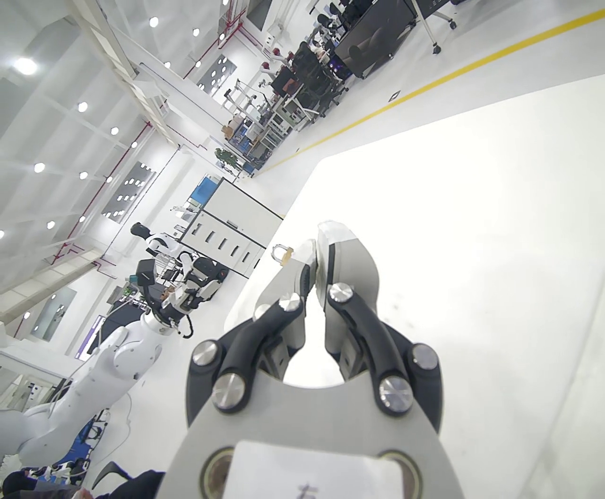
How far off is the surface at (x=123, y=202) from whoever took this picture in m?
5.62
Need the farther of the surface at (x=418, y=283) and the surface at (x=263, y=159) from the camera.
surface at (x=263, y=159)
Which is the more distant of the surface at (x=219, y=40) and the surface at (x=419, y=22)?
surface at (x=219, y=40)
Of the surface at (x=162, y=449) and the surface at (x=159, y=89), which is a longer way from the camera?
surface at (x=159, y=89)
